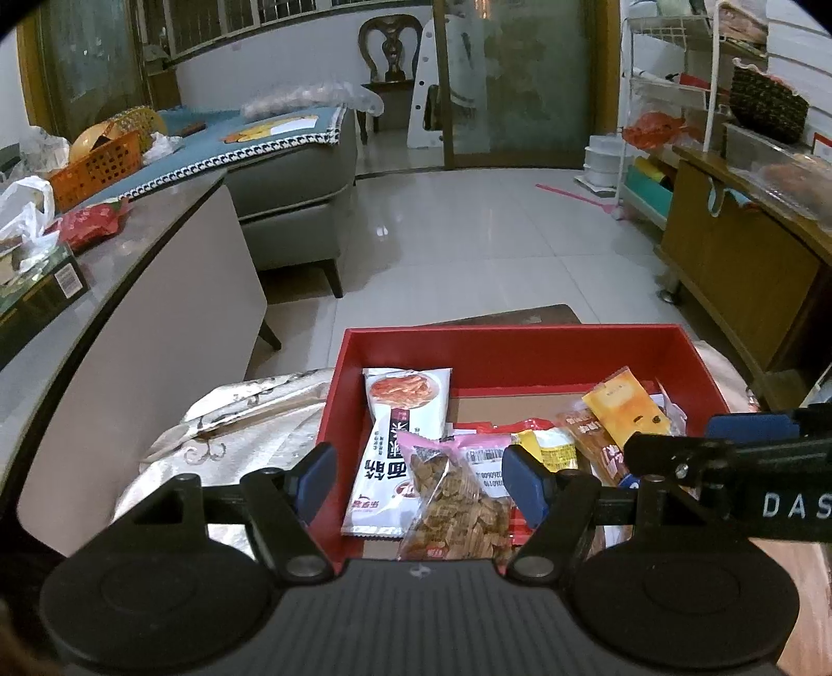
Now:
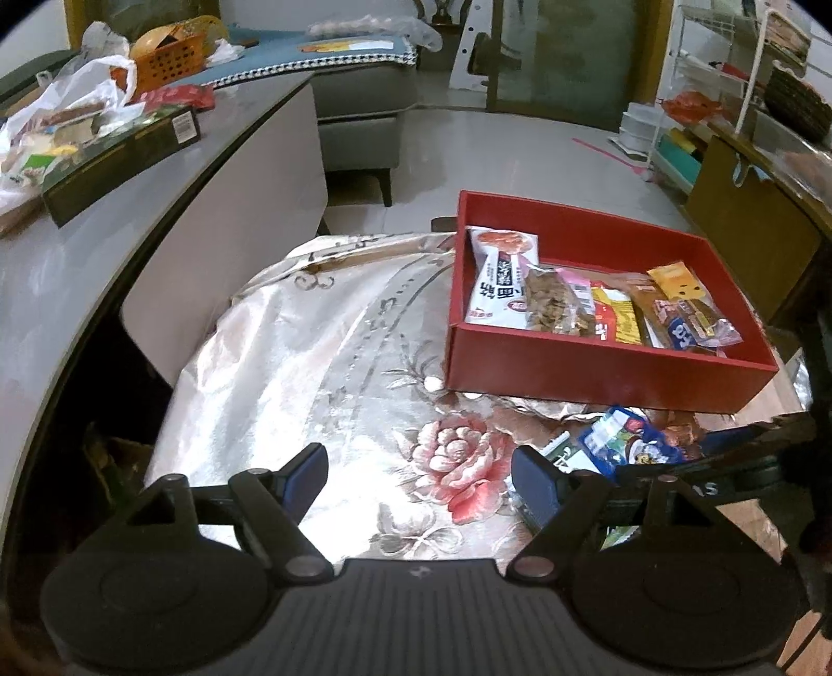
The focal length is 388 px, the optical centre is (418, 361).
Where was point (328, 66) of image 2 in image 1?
[248, 158]
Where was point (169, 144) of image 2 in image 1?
[58, 301]
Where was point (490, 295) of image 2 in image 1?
[378, 475]
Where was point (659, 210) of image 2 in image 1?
[634, 251]
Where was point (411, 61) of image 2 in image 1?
[334, 138]
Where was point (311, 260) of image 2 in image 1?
[200, 427]
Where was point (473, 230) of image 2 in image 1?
[369, 376]
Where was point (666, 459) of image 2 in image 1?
hidden
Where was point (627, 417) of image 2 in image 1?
hidden
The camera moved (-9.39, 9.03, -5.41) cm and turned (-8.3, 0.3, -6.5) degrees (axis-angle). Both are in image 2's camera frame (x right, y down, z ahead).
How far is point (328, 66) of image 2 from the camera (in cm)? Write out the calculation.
Match in image 1: (248, 158)
Lens distortion: too large to triangulate
Estimated depth ≈ 59.9 cm
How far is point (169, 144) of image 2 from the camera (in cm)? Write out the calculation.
Match in image 1: (58, 301)
Lens distortion: too large to triangulate
Estimated depth ≈ 29.9 cm
